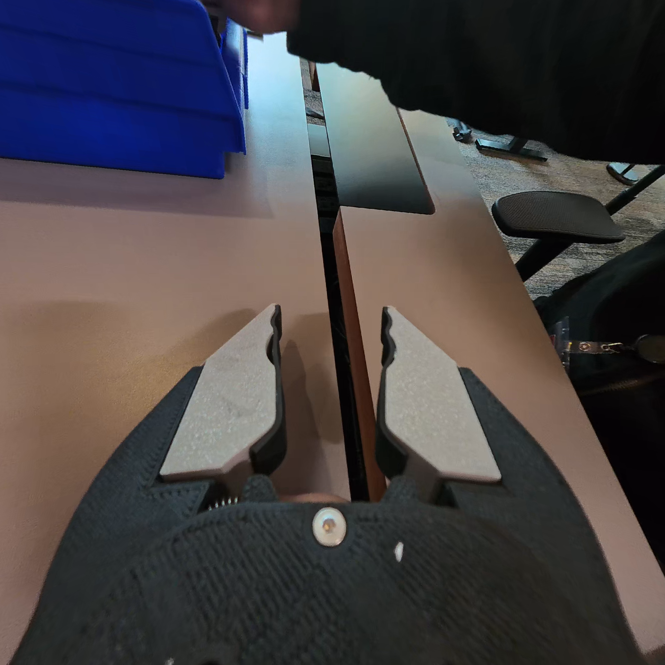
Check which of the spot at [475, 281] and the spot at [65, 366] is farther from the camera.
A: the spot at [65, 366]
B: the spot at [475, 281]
B
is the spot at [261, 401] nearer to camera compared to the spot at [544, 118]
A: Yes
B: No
A
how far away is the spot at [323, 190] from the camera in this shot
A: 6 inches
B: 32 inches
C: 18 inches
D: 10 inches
D
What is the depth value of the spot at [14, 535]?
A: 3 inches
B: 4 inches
B
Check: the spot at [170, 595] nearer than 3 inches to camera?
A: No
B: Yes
B
